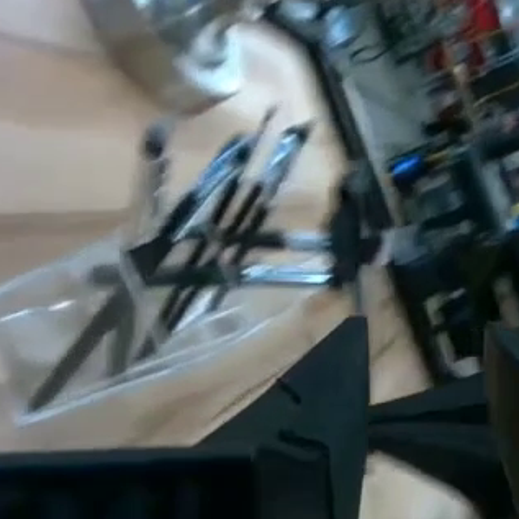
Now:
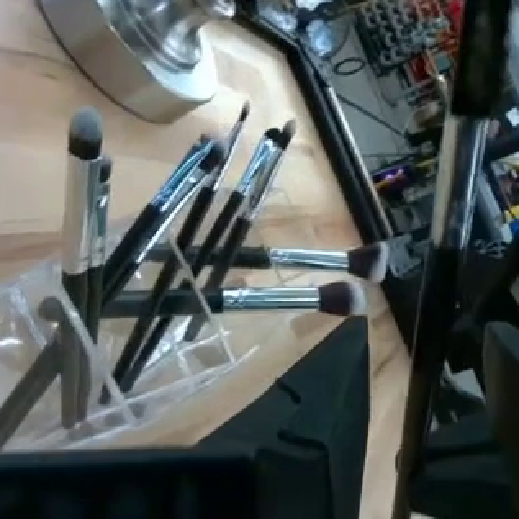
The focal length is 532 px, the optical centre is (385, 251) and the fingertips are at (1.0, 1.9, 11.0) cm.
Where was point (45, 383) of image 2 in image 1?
[97, 339]
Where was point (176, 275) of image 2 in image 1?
[204, 254]
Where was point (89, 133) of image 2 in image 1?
[158, 138]
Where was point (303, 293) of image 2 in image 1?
[314, 274]
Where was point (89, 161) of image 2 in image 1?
[153, 161]
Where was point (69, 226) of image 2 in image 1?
[133, 209]
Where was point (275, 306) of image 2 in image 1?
[290, 282]
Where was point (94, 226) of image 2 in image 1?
[149, 209]
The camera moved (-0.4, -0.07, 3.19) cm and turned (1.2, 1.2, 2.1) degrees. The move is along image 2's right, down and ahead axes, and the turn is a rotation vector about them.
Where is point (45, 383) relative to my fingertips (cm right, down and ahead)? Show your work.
In image 1: (97, 339)
Lens distortion: small
With the camera's turn undone = (97, 339) rotated by (-1.2, -1.2, -2.1) degrees = (85, 362)
Shift in x = 85 - 45 = 40 px
Pixels from centre = 85 - 385 = -300 px
Depth = (focal length * move right - pixels from centre * move ahead) / shift = (532 * (-0.4) - (-300) * 3.19) / 40 = (-212.8 - (-957)) / 40 = 744.2 / 40 = 18.6 cm
Right of the camera: about -12.1 cm
Down from the camera: about 4.7 cm
From the fingertips = (right, down, depth) - fingertips = (-12.1, 4.7, 18.6) - (1.0, 1.9, 11.0) = (-13.1, 2.8, 7.6) cm
Between the fingers? no
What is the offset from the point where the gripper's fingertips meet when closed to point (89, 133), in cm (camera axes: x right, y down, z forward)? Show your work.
In image 1: (158, 138)
Lens distortion: small
With the camera's turn undone = (158, 138) rotated by (-1.2, -1.2, -2.1) degrees = (142, 157)
Shift in x = 142 - 89 = 53 px
Pixels from centre = 142 - 385 = -243 px
Depth = (focal length * move right - pixels from centre * move ahead) / shift = (532 * (-0.4) - (-243) * 3.19) / 53 = (-212.8 - (-775.17)) / 53 = 562.37 / 53 = 10.6 cm
Right of the camera = (x - centre x) * depth / focal length = (89 - 385) * 10.6 / 532 = -5.9 cm
Down from the camera = (y - centre y) * depth / focal length = (133 - 251) * 10.6 / 532 = -2.4 cm
From the fingertips = (right, down, depth) - fingertips = (-5.9, -2.4, 10.6) - (1.0, 1.9, 11.0) = (-6.9, -4.3, -0.4) cm
Between the fingers? no
